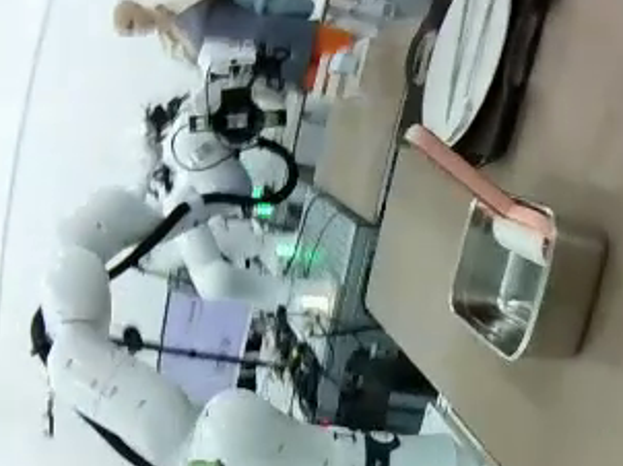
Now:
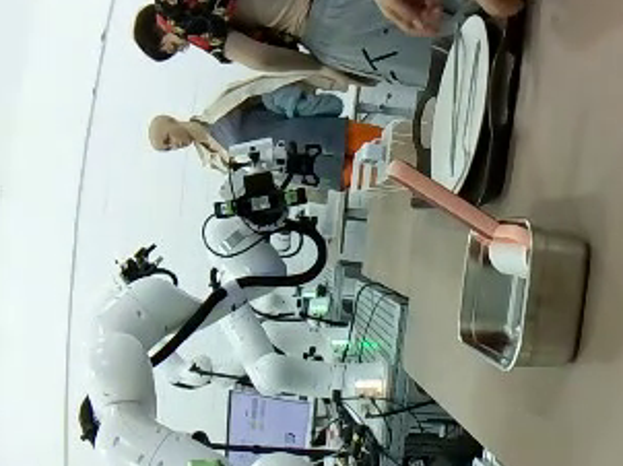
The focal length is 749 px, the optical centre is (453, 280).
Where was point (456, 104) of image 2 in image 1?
[461, 46]
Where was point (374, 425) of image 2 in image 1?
[316, 345]
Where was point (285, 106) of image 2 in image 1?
[255, 1]
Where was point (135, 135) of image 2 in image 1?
[98, 17]
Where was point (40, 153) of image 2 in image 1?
out of view
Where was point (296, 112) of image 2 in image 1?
[265, 9]
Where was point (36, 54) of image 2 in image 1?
out of view
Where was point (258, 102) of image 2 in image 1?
out of view
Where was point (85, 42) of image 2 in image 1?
out of view
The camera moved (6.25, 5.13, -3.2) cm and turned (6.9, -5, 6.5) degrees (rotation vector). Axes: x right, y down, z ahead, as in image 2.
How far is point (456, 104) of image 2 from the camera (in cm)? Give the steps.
Match in image 1: (461, 46)
Lens distortion: too large to triangulate
Estimated depth ≈ 101.1 cm
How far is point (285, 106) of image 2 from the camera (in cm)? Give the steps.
Match in image 1: (255, 1)
Lens distortion: too large to triangulate
Estimated depth ≈ 312.8 cm
